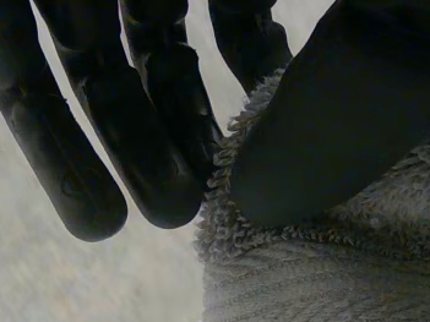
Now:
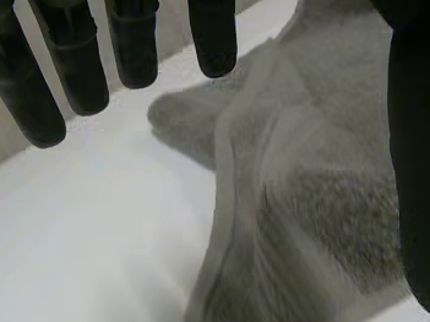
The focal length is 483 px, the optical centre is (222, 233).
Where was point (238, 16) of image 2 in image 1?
hidden
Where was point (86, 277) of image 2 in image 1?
out of view
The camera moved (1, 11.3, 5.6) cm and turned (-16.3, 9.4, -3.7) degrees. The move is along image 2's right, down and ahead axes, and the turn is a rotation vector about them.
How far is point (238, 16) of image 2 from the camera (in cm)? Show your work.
Same point in image 1: hidden, so can't triangulate
Depth by eye ≈ 72.4 cm
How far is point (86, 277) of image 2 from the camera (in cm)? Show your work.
Same point in image 1: out of view, so can't triangulate
Depth by eye ≈ 32.2 cm
